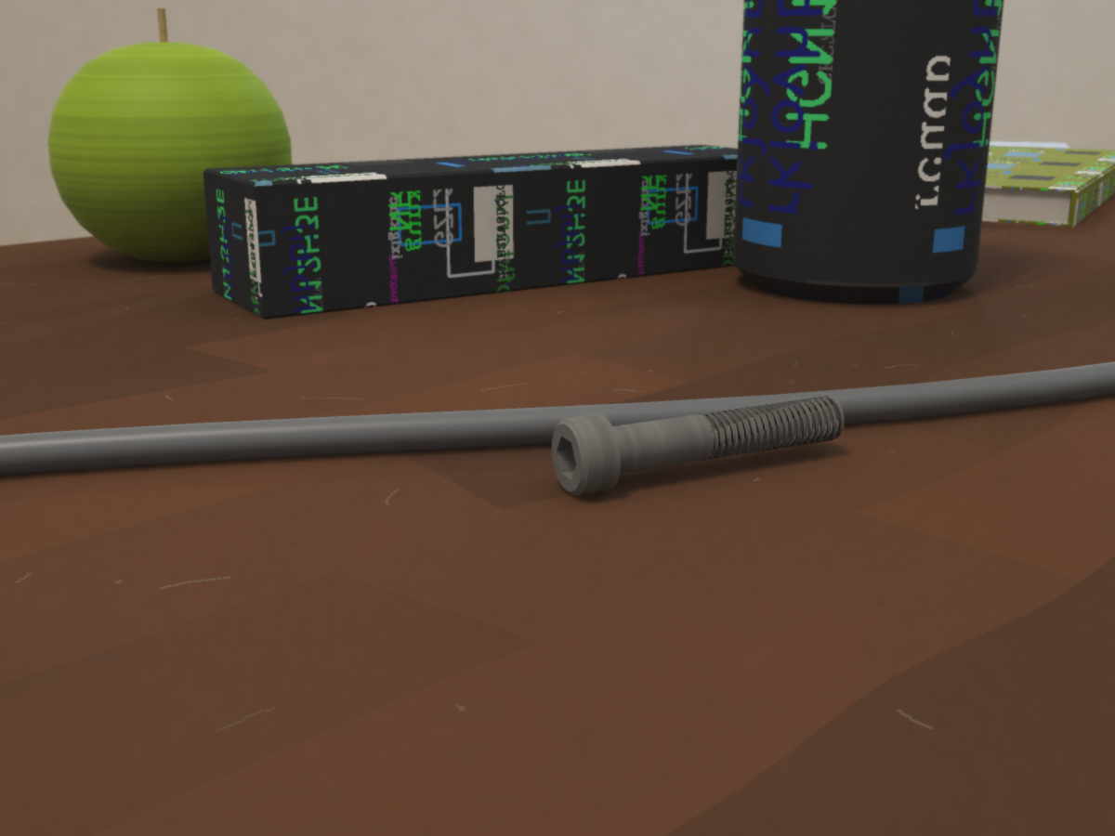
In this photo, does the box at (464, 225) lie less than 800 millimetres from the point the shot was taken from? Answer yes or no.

yes

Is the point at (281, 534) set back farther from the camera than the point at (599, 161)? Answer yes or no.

no

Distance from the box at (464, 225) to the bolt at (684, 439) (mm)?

164 millimetres

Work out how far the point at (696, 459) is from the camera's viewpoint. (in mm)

203 millimetres

